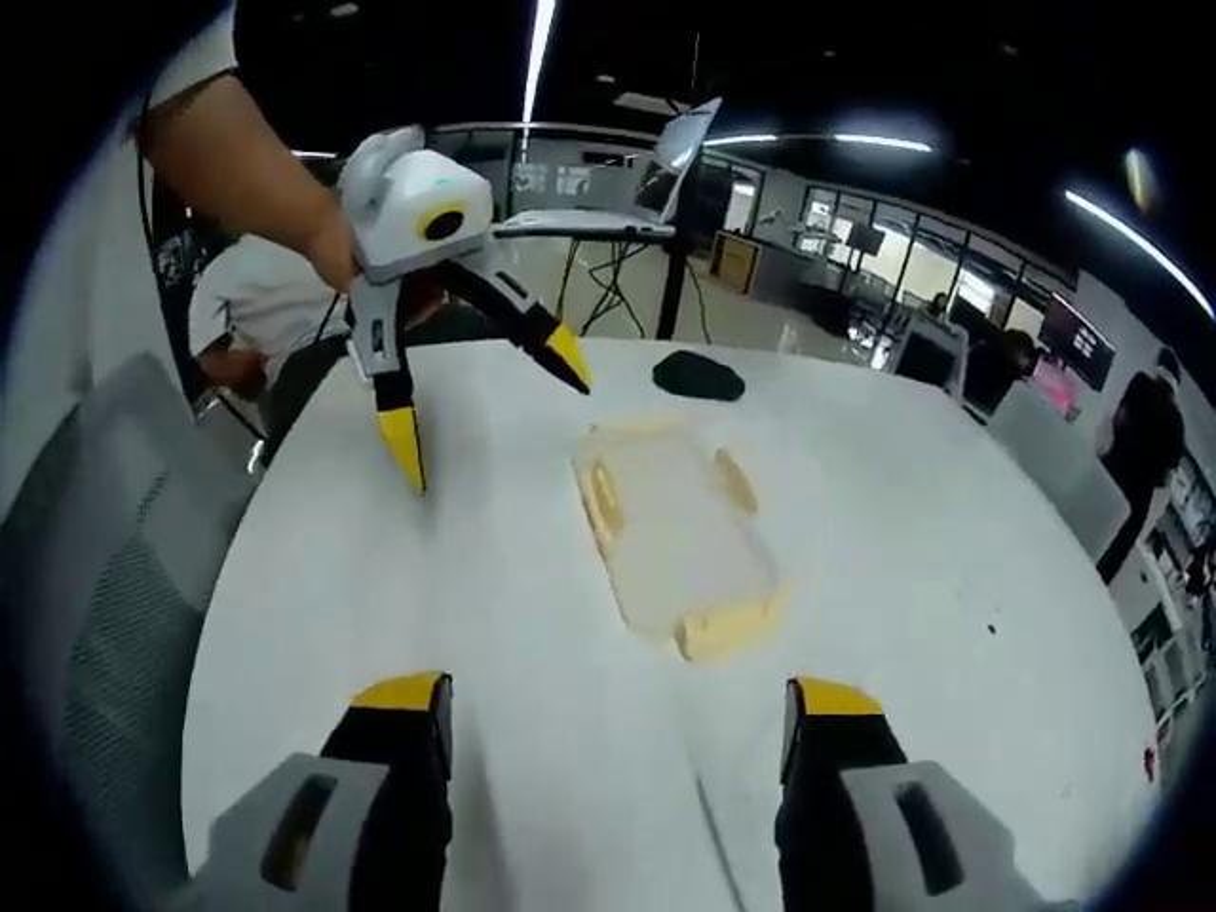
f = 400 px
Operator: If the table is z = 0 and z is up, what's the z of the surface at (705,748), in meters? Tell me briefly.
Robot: Relative to the table, the height of the surface at (705,748) is 0.000 metres.
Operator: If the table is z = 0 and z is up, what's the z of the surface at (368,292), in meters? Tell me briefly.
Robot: The surface at (368,292) is 0.140 metres above the table.
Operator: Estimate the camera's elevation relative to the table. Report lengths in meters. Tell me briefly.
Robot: The camera is 0.193 metres above the table.
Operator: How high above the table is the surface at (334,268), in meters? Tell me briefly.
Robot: Measured up from the table, the surface at (334,268) is at 0.156 metres.
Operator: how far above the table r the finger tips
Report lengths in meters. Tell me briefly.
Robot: The tool tip's height over the table is 0.069 metres.
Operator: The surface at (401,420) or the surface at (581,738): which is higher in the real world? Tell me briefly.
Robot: The one that's higher is the surface at (401,420).
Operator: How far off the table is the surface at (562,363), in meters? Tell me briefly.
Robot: Relative to the table, the height of the surface at (562,363) is 0.085 metres.
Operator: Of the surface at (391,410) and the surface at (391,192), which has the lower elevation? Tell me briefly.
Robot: Of the surface at (391,410) and the surface at (391,192), the surface at (391,410) is lower.
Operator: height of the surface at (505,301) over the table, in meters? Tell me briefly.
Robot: The surface at (505,301) is 0.122 metres above the table.
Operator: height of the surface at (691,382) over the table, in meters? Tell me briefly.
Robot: Measured up from the table, the surface at (691,382) is at 0.016 metres.
